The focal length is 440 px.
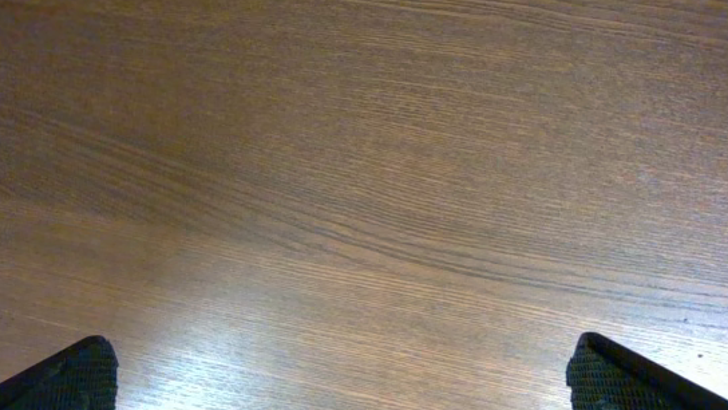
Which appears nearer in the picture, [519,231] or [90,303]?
[519,231]

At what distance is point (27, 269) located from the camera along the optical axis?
33.9cm

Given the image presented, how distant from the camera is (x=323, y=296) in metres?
0.312

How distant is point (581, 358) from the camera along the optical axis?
0.086 m

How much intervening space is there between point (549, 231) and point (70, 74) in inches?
13.84

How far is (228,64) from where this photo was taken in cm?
29.3

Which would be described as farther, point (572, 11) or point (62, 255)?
point (62, 255)

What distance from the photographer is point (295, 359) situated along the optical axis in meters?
0.323

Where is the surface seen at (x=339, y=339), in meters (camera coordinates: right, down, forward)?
(-0.018, 0.098, 0.316)

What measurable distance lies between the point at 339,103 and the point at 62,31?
0.206 meters

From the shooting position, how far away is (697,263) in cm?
27.7

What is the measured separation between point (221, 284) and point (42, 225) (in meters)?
0.151

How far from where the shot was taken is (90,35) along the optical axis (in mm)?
301

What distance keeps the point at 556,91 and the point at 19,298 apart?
0.430 meters

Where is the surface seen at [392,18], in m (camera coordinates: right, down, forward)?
(0.018, -0.118, 0.275)

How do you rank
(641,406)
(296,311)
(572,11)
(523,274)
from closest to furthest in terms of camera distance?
1. (641,406)
2. (572,11)
3. (523,274)
4. (296,311)

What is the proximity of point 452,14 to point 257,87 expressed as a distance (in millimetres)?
135

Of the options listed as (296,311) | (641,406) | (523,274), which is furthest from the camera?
(296,311)

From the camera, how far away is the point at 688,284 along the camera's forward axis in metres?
0.280

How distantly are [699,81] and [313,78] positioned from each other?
9.27 inches

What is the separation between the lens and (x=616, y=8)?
25.8 centimetres

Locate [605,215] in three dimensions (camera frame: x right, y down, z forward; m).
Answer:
(0.155, 0.006, 0.279)
